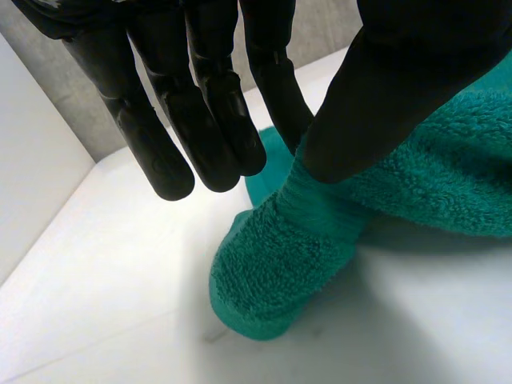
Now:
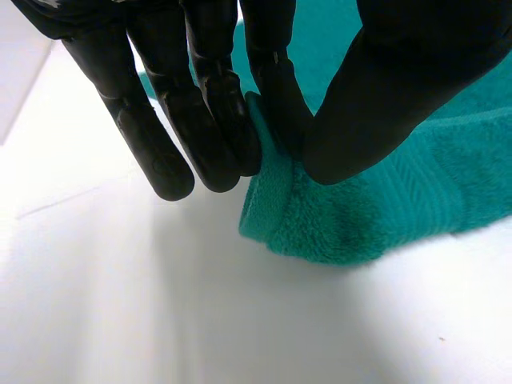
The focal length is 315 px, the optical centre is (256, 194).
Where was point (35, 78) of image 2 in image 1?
[58, 208]
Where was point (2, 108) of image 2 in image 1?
[12, 242]
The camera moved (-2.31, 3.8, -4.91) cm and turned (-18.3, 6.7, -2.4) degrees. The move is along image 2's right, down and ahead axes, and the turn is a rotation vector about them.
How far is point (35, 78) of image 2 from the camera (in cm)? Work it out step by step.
In image 1: (58, 208)
Lens distortion: small
With the camera's turn undone = (58, 208) rotated by (18.3, -6.7, 2.4) degrees = (-7, 91)
Parallax in x = -7 - 35 = -42 px
Pixels from centre = -7 - 256 = -263 px
Depth = (focal length · move right - pixels from centre · move ahead) / parallax = (315 · (-2.31) - (-263) · (-4.91)) / (-42) = (-727.65 - 1291.33) / (-42) = -2018.98 / (-42) = 48.1 cm
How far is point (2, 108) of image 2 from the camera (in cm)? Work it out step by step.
In image 1: (12, 242)
Lens distortion: small
With the camera's turn undone = (12, 242) rotated by (18.3, -6.7, 2.4) degrees = (-55, 128)
Parallax in x = -55 - 2 = -57 px
Pixels from centre = -55 - 256 = -311 px
Depth = (focal length · move right - pixels from centre · move ahead) / parallax = (315 · (-2.31) - (-311) · (-4.91)) / (-57) = (-727.65 - 1527.01) / (-57) = -2254.66 / (-57) = 39.6 cm
